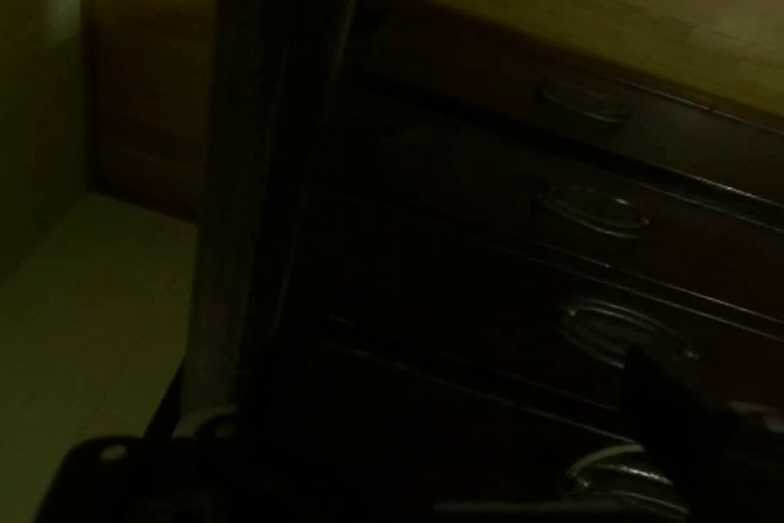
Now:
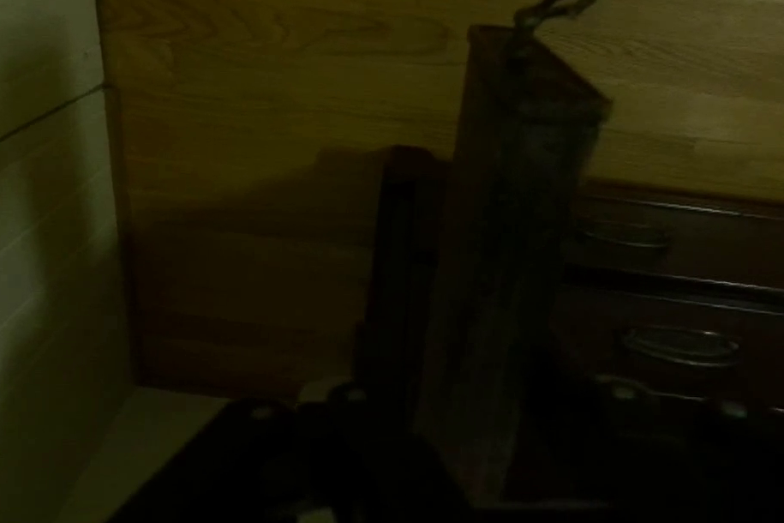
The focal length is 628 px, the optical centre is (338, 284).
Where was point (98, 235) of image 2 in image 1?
[56, 16]
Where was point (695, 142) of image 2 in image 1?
[691, 29]
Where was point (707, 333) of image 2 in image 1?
[621, 202]
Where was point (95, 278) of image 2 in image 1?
[49, 63]
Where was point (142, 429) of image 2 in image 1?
[88, 231]
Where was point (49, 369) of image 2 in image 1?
out of view
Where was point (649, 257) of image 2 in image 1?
[599, 129]
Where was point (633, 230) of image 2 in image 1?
[594, 101]
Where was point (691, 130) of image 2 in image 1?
[690, 14]
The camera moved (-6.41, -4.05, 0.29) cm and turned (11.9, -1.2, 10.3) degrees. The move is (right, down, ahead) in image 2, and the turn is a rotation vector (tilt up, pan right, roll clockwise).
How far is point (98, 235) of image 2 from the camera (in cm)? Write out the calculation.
In image 1: (56, 16)
Lens distortion: small
Without the rotation = (56, 16) rotated by (-11.9, 1.2, -10.3) degrees = (57, 209)
Parallax in x = 57 - 98 = -41 px
Pixels from centre = 57 - 338 = -281 px
Depth = (focal length × move right - pixels from centre × move ahead) / parallax = (628 × (-6.41) - (-281) × 0.29) / (-41) = (-4025.48 - (-81.49)) / (-41) = -3943.99 / (-41) = 96.2 cm
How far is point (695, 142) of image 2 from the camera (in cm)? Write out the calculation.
In image 1: (691, 29)
Lens distortion: small
Without the rotation = (691, 29) rotated by (-11.9, 1.2, -10.3) degrees = (646, 113)
Parallax in x = 646 - 695 = -49 px
Pixels from centre = 646 - 338 = 308 px
Depth = (focal length × move right - pixels from centre × move ahead) / parallax = (628 × (-6.41) - 308 × 0.29) / (-49) = (-4025.48 - 89.32) / (-49) = -4114.8 / (-49) = 84.0 cm
